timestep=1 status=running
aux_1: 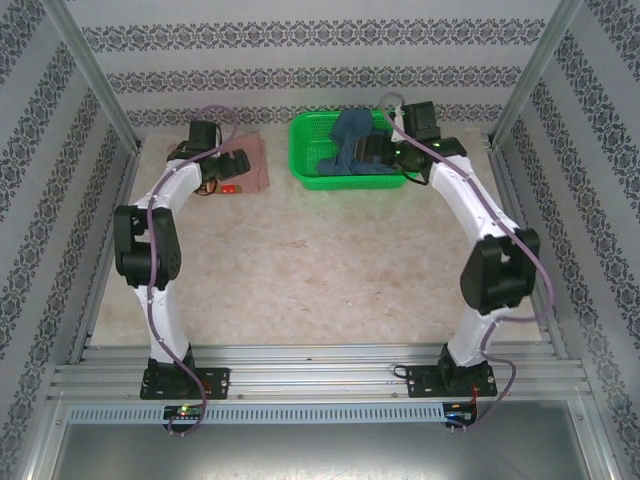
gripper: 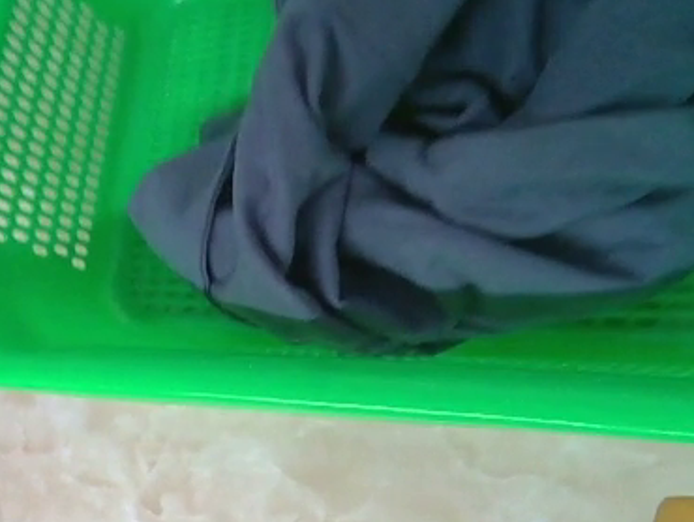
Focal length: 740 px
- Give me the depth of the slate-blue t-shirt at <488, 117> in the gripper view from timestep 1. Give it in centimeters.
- 26.9 centimeters.
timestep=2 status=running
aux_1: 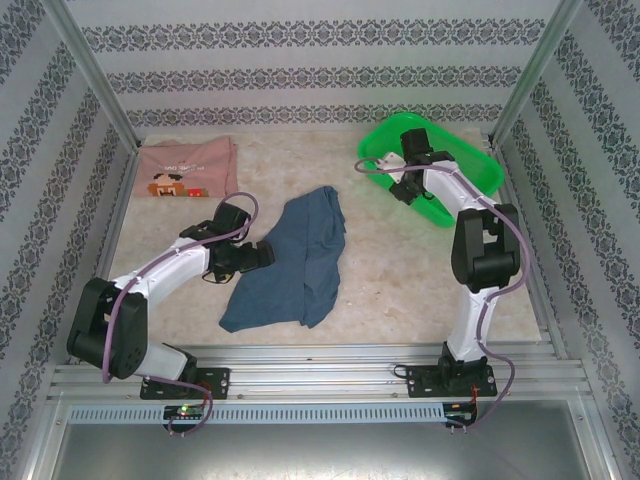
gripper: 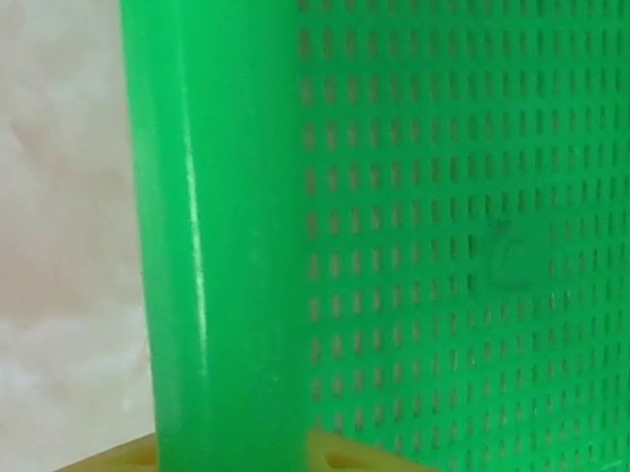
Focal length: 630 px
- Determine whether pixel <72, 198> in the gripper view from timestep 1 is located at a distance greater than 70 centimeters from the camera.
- Nope.
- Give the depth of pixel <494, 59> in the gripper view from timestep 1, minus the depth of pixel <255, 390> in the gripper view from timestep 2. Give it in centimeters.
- 21.7 centimeters.
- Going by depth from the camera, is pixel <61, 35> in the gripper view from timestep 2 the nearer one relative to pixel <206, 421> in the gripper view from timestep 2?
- Nope.
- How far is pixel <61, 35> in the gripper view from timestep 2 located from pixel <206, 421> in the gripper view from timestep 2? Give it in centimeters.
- 11.9 centimeters.
